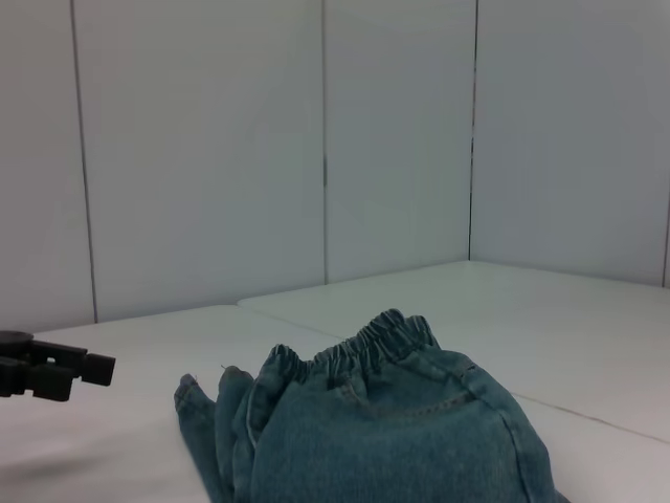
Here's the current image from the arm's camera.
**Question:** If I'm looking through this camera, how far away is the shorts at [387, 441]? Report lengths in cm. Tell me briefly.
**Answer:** Estimated at 39 centimeters.

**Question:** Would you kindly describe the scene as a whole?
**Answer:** A crumpled blue denim garment with a gathered, elasticated edge lies on a white surface. Dark gripper tips extend into view from the left edge. Plain, pale panels with narrow vertical seams stand behind the surface.

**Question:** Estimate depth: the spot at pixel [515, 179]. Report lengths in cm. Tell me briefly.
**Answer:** The depth is 123 centimeters.

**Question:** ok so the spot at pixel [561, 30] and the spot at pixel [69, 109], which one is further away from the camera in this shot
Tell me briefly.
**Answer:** I'd go with the spot at pixel [561, 30].

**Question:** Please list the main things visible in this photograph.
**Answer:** Blue garment, black gripper tips, white surface, pale panels

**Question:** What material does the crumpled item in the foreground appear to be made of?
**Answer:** Denim

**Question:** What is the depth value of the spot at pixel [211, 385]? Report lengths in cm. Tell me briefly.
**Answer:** Around 62 centimeters.

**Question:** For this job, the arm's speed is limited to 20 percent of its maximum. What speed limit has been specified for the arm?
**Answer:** 20 percent of maximum

